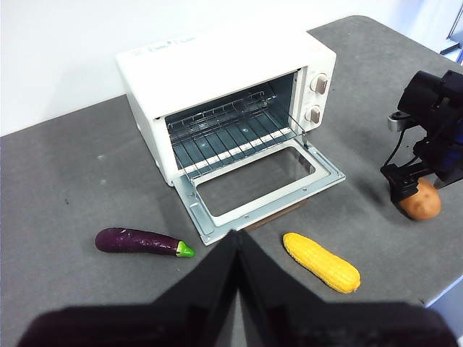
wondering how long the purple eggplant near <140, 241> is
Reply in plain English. Roughly 157 mm.
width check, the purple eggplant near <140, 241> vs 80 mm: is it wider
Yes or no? No.
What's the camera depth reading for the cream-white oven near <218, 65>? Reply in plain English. Approximately 576 mm.
